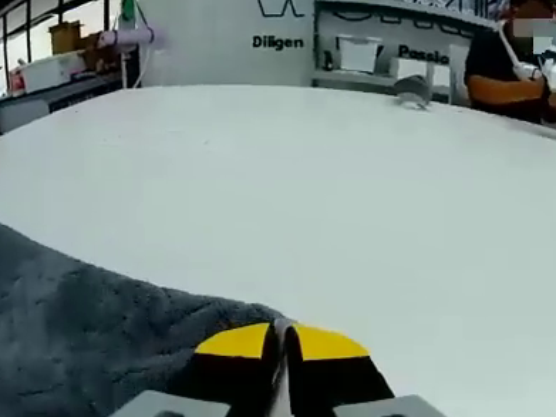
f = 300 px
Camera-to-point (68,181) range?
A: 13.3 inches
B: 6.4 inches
A: 13.3 inches
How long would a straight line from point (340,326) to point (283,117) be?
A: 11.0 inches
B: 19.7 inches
B: 19.7 inches
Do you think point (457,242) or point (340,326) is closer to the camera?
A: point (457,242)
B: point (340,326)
B: point (340,326)
